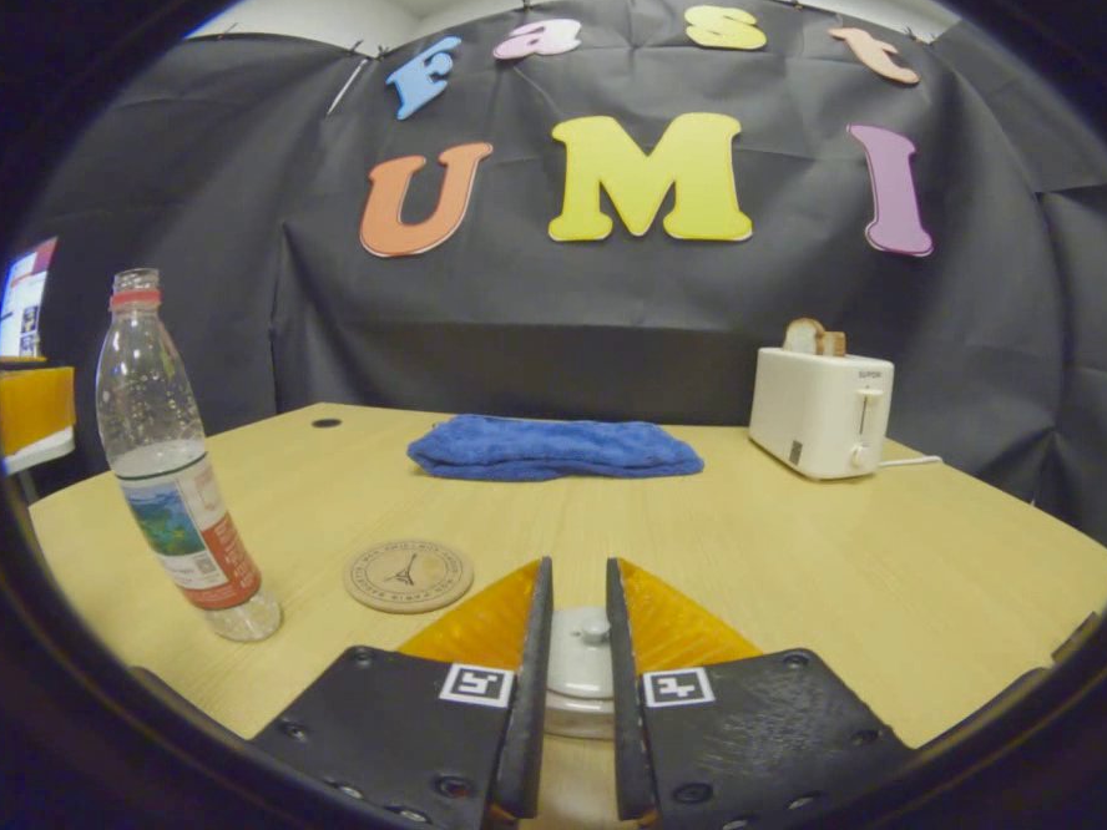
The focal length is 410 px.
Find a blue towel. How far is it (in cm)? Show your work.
Position in the image: (556, 446)
Opposite edges: (409, 445), (700, 457)
Apparent span = √((700 - 409)² + (457 - 445)²) = 291 px
Physical span ≈ 35.7 cm
Depth = focal length × physical span / apparent span = 410 × 35.7 / 291 = 50.3 cm
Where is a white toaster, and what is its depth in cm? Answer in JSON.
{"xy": [820, 413], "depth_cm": 42.7}
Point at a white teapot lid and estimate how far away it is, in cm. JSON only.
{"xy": [579, 671], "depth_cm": 8.7}
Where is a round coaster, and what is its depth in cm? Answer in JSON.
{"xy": [408, 575], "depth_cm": 23.6}
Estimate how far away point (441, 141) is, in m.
0.693
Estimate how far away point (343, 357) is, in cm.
85.2
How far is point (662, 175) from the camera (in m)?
0.608
